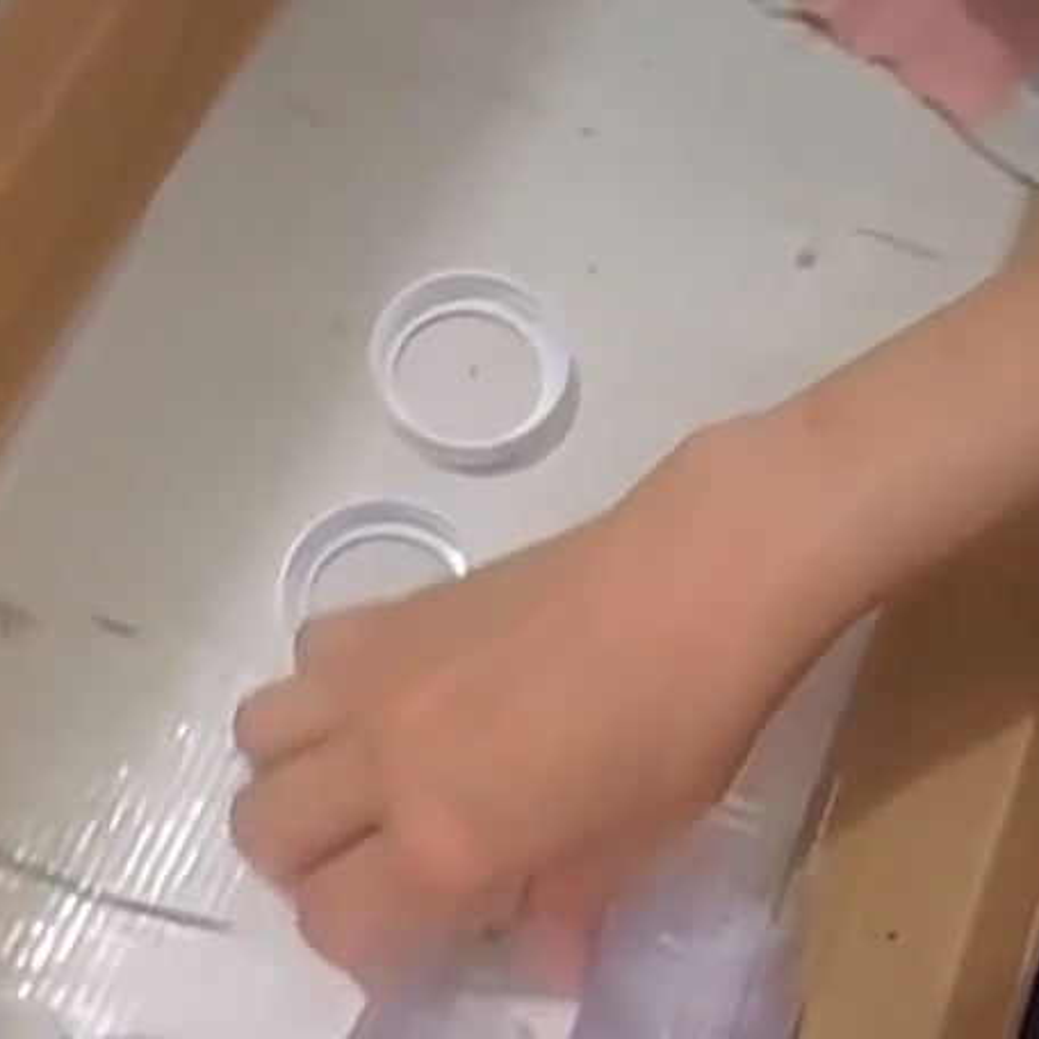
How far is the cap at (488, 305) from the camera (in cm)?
41.0
